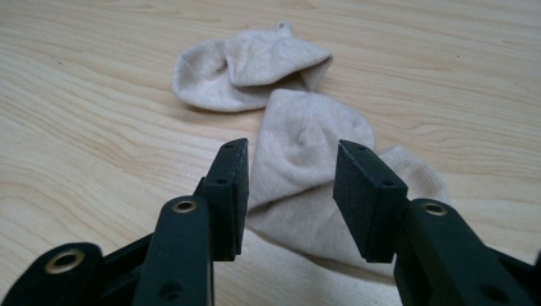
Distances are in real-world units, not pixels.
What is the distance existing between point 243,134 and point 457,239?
136 mm

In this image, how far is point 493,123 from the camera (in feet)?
0.60

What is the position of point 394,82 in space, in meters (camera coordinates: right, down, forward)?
(0.095, -0.053, 0.209)

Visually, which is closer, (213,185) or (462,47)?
(213,185)

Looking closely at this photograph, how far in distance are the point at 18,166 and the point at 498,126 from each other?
0.30m

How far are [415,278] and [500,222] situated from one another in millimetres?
112

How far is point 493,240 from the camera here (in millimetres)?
133

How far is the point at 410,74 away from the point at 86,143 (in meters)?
0.24

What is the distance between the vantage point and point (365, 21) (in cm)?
27.0

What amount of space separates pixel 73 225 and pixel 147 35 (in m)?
0.19

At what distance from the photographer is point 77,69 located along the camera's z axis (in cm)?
22.7

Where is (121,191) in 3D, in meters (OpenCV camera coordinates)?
(-0.082, 0.022, 0.153)

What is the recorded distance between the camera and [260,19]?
0.896ft

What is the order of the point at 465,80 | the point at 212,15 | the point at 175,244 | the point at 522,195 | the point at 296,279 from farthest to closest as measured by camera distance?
1. the point at 212,15
2. the point at 465,80
3. the point at 522,195
4. the point at 296,279
5. the point at 175,244

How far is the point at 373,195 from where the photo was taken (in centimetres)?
7.3

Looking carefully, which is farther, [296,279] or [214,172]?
[296,279]

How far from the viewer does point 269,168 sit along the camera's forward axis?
14.5 centimetres

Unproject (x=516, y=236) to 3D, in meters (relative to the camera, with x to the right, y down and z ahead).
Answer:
(0.120, 0.041, 0.134)

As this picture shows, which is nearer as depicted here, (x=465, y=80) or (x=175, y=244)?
(x=175, y=244)

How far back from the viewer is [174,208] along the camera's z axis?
0.224ft

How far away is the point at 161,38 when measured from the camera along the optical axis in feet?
0.83

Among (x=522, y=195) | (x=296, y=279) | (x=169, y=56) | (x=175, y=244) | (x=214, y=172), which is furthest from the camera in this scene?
(x=169, y=56)

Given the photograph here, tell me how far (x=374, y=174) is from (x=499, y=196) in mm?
119
